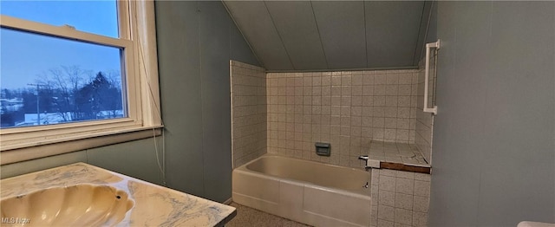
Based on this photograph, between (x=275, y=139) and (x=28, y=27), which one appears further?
(x=275, y=139)

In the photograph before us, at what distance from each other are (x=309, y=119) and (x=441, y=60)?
5.41 ft

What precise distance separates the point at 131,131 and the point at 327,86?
2.06 meters

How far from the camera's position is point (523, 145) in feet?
1.73

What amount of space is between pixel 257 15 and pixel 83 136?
65.8 inches

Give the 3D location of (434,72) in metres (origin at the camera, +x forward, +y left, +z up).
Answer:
(1.62, -1.12, 0.29)

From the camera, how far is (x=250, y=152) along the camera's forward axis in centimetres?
275

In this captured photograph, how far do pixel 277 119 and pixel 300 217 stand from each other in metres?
1.29

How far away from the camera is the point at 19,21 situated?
1067 mm

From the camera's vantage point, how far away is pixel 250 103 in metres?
2.69

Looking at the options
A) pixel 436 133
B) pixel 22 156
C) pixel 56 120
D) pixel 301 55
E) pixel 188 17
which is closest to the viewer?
pixel 22 156

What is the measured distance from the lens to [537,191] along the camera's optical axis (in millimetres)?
477

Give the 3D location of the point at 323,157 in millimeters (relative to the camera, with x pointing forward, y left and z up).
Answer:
(2857, -568, -546)

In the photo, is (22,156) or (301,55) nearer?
(22,156)

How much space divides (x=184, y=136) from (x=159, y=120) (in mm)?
260

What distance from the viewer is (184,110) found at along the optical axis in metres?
1.85

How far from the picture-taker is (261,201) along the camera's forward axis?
2.33m

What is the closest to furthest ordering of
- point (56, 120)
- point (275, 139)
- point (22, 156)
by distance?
point (22, 156)
point (56, 120)
point (275, 139)

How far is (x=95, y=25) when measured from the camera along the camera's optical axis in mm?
1388

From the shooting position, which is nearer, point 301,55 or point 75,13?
point 75,13

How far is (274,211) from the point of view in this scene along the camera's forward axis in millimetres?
2268

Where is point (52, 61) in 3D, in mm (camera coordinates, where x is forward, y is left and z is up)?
(1221, 1200, 280)

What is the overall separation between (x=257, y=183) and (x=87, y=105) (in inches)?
61.0
